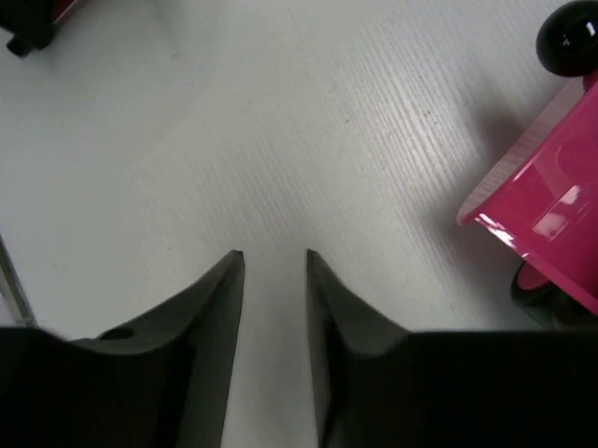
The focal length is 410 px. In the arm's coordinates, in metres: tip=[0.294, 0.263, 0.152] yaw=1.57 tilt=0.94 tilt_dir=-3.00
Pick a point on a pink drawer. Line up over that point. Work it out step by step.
Pink drawer: pixel (557, 219)
Where the gripper would land: (319, 246)
Offset right in the picture ≈ 0.116 m
Offset up in the picture ≈ 0.016 m
Picture right, in the arm's axes = (cos(yaw), sin(yaw)) = (cos(1.57), sin(1.57)) = (0.001, 1.000)
Picture up, in the arm's axes = (-sin(yaw), cos(yaw)) = (-1.000, 0.001)
Move = offset right × picture right + offset up × picture up = 0.116 × (0.001, 1.000) + 0.016 × (-1.000, 0.001) = (-0.016, 0.116) m
New position = tip + move = (0.294, 0.263) + (-0.016, 0.116) = (0.278, 0.379) m
Distance to move = √((-0.016)² + 0.116²) = 0.117 m
Lined up before moving (within 0.02 m)? 0.117 ≥ 0.02, so no
